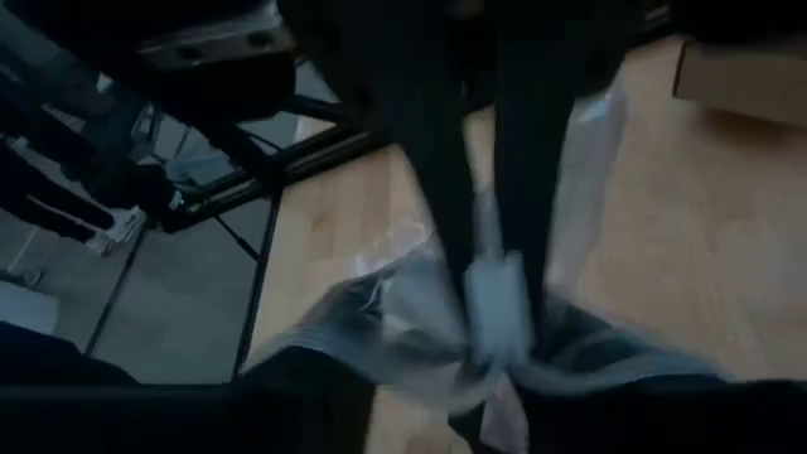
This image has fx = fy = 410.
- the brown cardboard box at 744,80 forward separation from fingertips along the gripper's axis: 24.9 centimeters
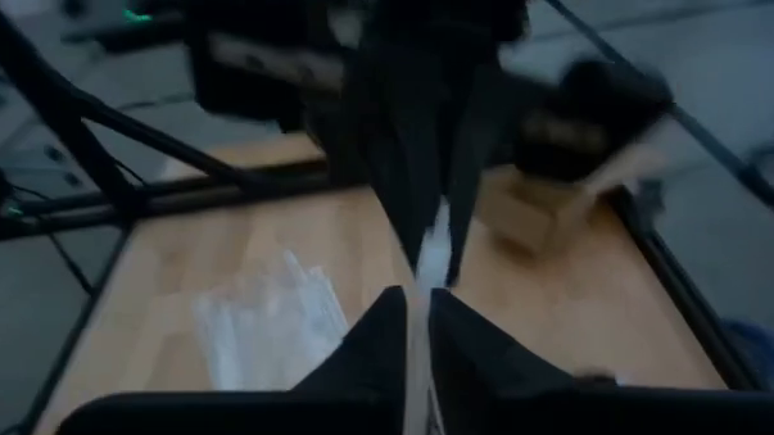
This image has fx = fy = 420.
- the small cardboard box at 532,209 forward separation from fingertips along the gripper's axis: 35.0 centimeters
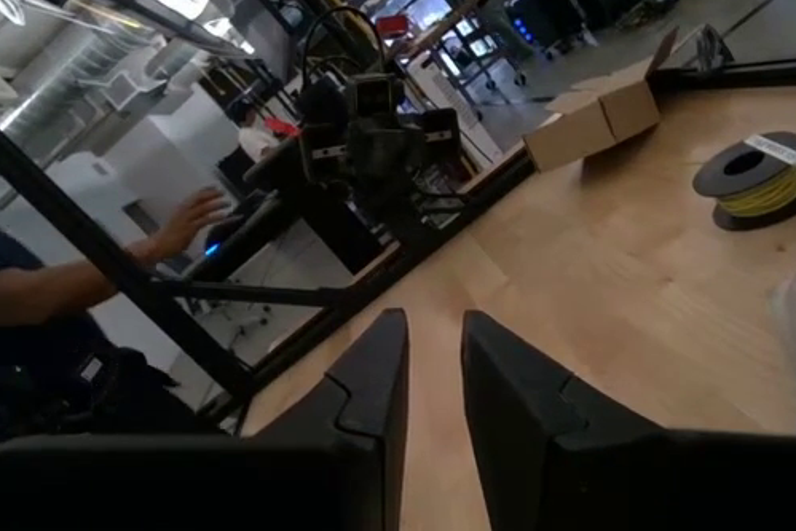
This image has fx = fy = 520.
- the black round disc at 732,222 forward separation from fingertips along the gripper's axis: 25.4 centimeters
